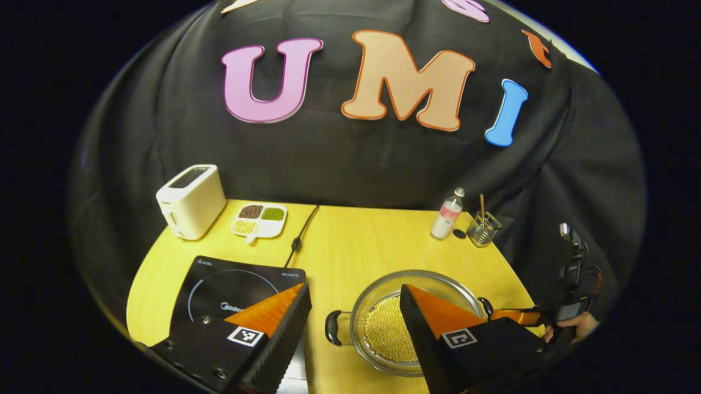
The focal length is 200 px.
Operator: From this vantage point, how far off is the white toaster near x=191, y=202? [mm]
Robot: 371
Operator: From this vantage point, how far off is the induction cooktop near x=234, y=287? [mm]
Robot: 287
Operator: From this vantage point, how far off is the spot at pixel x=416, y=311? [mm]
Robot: 102
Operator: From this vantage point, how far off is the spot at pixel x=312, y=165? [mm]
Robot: 549
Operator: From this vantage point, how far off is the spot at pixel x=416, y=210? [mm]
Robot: 677
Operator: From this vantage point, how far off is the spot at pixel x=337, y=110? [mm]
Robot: 454
